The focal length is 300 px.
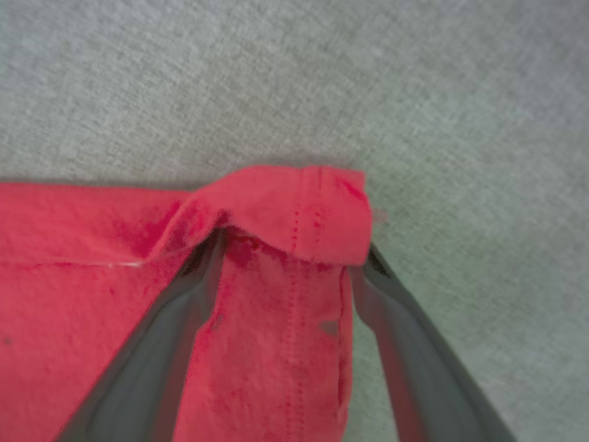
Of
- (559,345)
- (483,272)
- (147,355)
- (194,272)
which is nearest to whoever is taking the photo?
(147,355)

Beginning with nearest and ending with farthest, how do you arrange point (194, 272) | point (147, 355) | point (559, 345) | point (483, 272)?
point (147, 355)
point (194, 272)
point (483, 272)
point (559, 345)

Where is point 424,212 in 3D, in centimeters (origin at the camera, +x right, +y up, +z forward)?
(4.1, 0.3, 9.5)

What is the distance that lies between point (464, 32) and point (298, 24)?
0.147ft

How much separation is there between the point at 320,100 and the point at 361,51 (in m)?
0.016

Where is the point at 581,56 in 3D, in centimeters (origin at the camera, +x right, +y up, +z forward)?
(8.5, 4.8, 8.6)

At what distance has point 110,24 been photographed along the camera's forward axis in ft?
0.257

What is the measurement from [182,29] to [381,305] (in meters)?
0.090

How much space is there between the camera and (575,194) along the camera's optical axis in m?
0.102

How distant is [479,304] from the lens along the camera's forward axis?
0.112 m

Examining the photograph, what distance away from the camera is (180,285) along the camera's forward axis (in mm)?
76

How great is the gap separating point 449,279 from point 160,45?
0.383 ft

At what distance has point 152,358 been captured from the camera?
0.197ft

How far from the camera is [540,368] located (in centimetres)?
13.2

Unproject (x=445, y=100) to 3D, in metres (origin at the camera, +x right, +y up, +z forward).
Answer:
(0.042, 0.034, 0.084)

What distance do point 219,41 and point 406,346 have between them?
0.089 meters

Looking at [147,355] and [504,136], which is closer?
[147,355]

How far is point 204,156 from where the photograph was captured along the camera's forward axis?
0.289 feet

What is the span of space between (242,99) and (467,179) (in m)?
0.072

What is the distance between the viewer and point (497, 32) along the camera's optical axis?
8.1cm

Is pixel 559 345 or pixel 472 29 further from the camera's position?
pixel 559 345

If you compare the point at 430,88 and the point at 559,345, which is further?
the point at 559,345

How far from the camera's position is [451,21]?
0.256 feet
